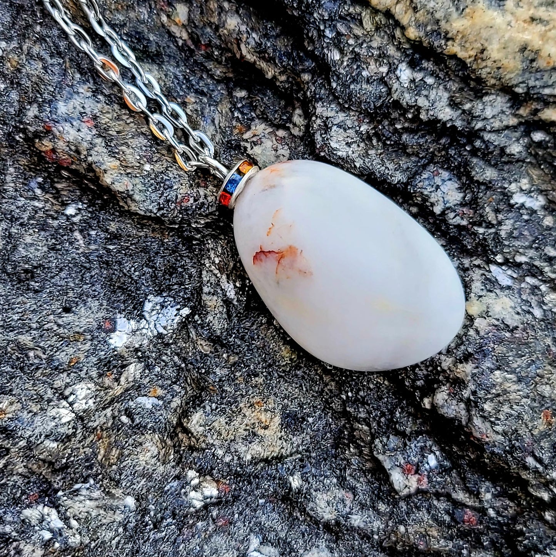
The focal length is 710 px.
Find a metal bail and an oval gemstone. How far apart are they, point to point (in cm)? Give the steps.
Metal bail: pixel (236, 182), depth ≈ 8.6 cm
Oval gemstone: pixel (345, 267), depth ≈ 8.1 cm
Difference across the image ≈ 1.6 cm
Depth difference = 8.6 − 8.1 = 0.5 cm
Distance = √(difference across the image² + depth difference²) = √(1.6² + 0.5²) = 1.7 cm
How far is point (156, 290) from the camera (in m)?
0.09
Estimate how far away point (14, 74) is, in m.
0.08
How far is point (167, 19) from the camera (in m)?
0.09
